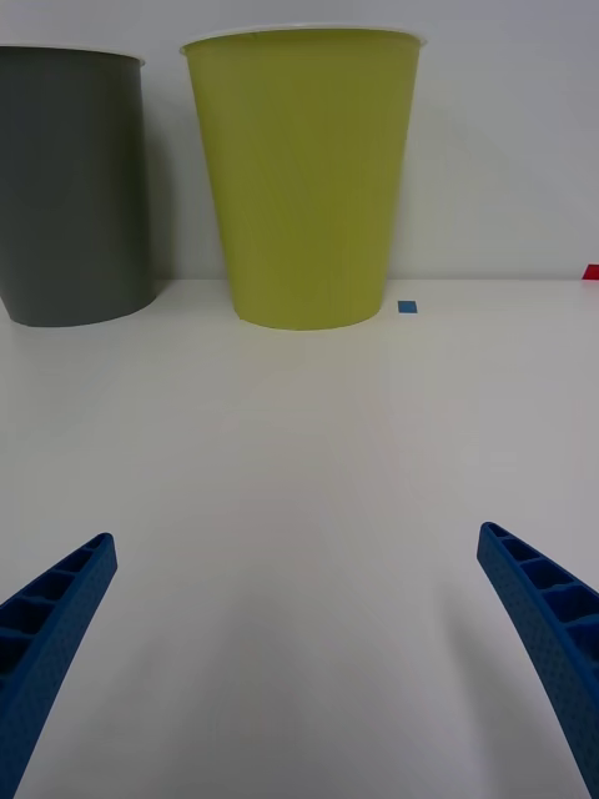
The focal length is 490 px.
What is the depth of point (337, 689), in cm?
17.0
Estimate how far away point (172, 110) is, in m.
0.534
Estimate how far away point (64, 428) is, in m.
0.322
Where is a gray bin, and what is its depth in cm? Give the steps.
Position in the image: (75, 189)
Edges: (77, 50), (77, 325)
Size in pixels = 325 − 50 = 275 px
Real size ≈ 23.3 cm
Distance from the camera = focal length × real size ÷ size in pixels = 490 × 23.3 ÷ 275 = 41.5 cm
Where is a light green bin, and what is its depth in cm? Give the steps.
Position in the image: (306, 175)
Edges: (301, 29), (301, 330)
Size in pixels = 330 − 29 = 301 px
Real size ≈ 22.9 cm
Distance from the camera = focal length × real size ÷ size in pixels = 490 × 22.9 ÷ 301 = 37.3 cm
